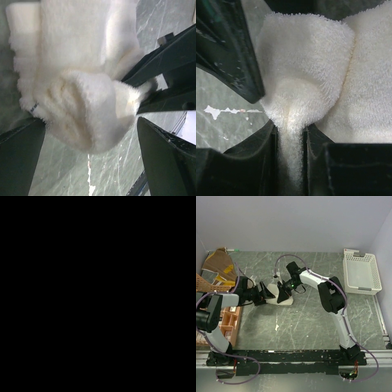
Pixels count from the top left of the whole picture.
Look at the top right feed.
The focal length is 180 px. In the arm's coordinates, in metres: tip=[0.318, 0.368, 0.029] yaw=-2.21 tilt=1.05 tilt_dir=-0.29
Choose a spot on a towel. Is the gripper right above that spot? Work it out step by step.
Towel: at (304, 61)
Going straight down, the gripper lands at: (305, 118)
Offset right in the picture ≈ 0.028 m
Offset up in the picture ≈ 0.038 m
Picture right, in the arm's axes = (cos(yaw), sin(yaw)) = (cos(-2.21), sin(-2.21)) = (-0.597, -0.803)
Picture up, in the arm's axes = (-sin(yaw), cos(yaw)) = (0.803, -0.597)
Move = offset right × picture right + offset up × picture up = 0.028 × (-0.597, -0.803) + 0.038 × (0.803, -0.597) = (0.014, -0.045) m
Target = tip + move = (0.318, 0.368) + (0.014, -0.045) = (0.332, 0.323) m
Length of the move = √(0.014² + (-0.045)²) = 0.047 m
Lined up (within 0.02 m)? 0.047 ≥ 0.02, so no
